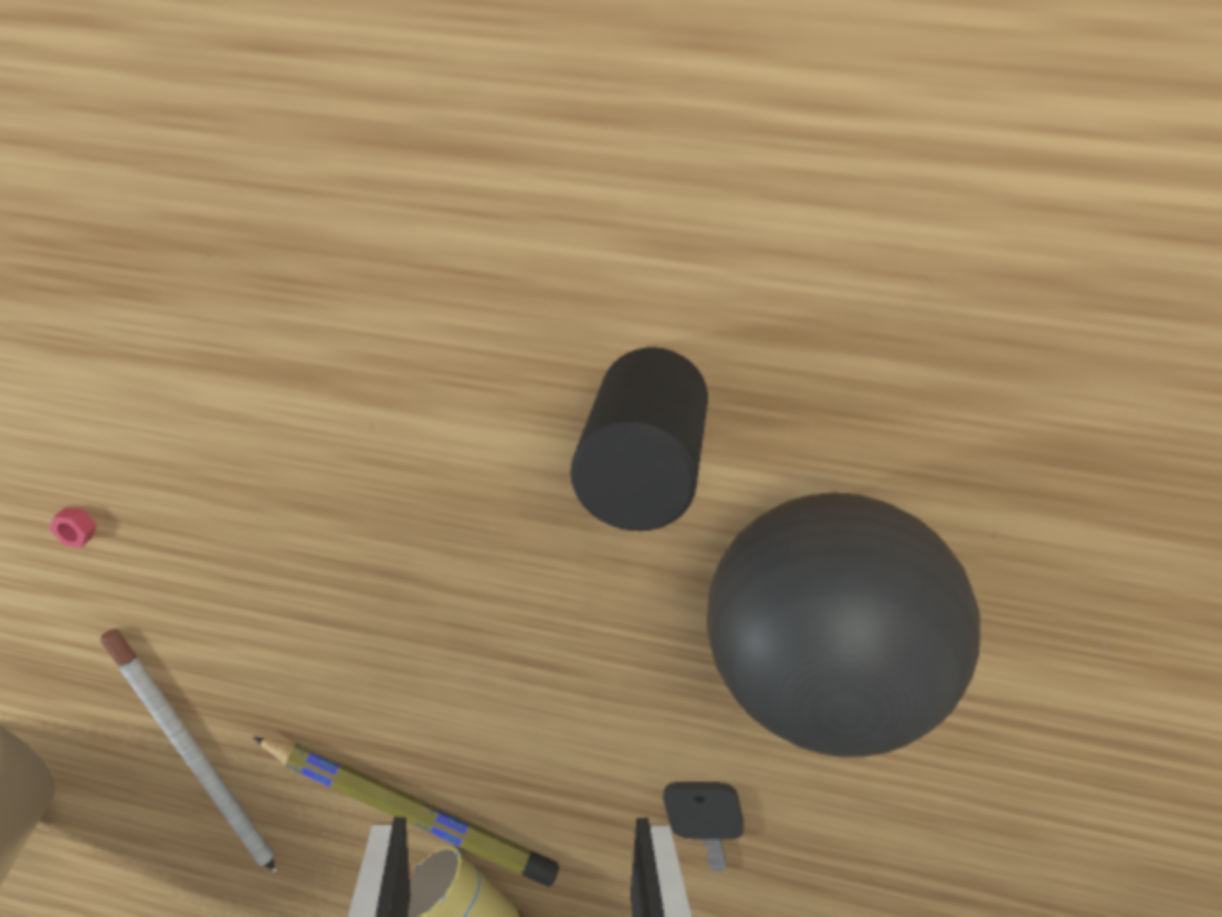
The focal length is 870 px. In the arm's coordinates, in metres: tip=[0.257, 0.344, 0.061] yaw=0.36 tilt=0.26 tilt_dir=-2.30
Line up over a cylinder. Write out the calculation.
Cylinder: at (642, 442)
Spot straight below the gripper: (633, 443)
Offset right in the picture ≈ 0.002 m
Offset up in the picture ≈ 0.000 m
Picture right, in the arm's axes = (cos(yaw), sin(yaw)) = (cos(0.36), sin(0.36)) = (0.936, 0.352)
Picture up, in the arm's axes = (-sin(yaw), cos(yaw)) = (-0.352, 0.936)
Move = offset right × picture right + offset up × picture up = 0.002 × (0.936, 0.352) + 0.000 × (-0.352, 0.936) = (0.002, 0.001) m
New position = tip + move = (0.257, 0.344) + (0.002, 0.001) = (0.259, 0.345) m
Distance to move = √(0.002² + 0.001²) = 0.002 m
Lined up to begin with (within 0.02 m)? 0.002 < 0.02, so yes
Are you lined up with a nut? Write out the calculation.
Nut: at (73, 526)
Spot straight below the gripper: (633, 443)
Offset right in the picture ≈ -0.201 m
Offset up in the picture ≈ -0.085 m
Picture right, in the arm's axes = (cos(yaw), sin(yaw)) = (cos(0.36), sin(0.36)) = (0.936, 0.352)
Picture up, in the arm's axes = (-sin(yaw), cos(yaw)) = (-0.352, 0.936)
Move = offset right × picture right + offset up × picture up = -0.201 × (0.936, 0.352) + (-0.085) × (-0.352, 0.936) = (-0.158, -0.150) m
New position = tip + move = (0.257, 0.344) + (-0.158, -0.150) = (0.099, 0.194) m
Distance to move = √((-0.158)² + (-0.150)²) = 0.218 m
Lined up (within 0.02 m)? 0.218 ≥ 0.02, so no
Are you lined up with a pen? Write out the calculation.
Pen: at (186, 746)
Spot straight below the gripper: (633, 443)
Offset right in the picture ≈ -0.179 m
Offset up in the picture ≈ -0.192 m
Picture right, in the arm's axes = (cos(yaw), sin(yaw)) = (cos(0.36), sin(0.36)) = (0.936, 0.352)
Picture up, in the arm's axes = (-sin(yaw), cos(yaw)) = (-0.352, 0.936)
Move = offset right × picture right + offset up × picture up = -0.179 × (0.936, 0.352) + (-0.192) × (-0.352, 0.936) = (-0.100, -0.243) m
New position = tip + move = (0.257, 0.344) + (-0.100, -0.243) = (0.157, 0.101) m
Distance to move = √((-0.100)² + (-0.243)²) = 0.263 m
Lined up (within 0.02 m)? 0.263 ≥ 0.02, so no
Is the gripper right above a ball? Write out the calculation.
Ball: at (842, 625)
Spot straight below the gripper: (633, 443)
Offset right in the picture ≈ 0.051 m
Offset up in the picture ≈ -0.032 m
Picture right, in the arm's axes = (cos(yaw), sin(yaw)) = (cos(0.36), sin(0.36)) = (0.936, 0.352)
Picture up, in the arm's axes = (-sin(yaw), cos(yaw)) = (-0.352, 0.936)
Move = offset right × picture right + offset up × picture up = 0.051 × (0.936, 0.352) + (-0.032) × (-0.352, 0.936) = (0.059, -0.012) m
New position = tip + move = (0.257, 0.344) + (0.059, -0.012) = (0.316, 0.332) m
Distance to move = √(0.059² + (-0.012)²) = 0.060 m
Lined up (within 0.02 m)? 0.060 ≥ 0.02, so no
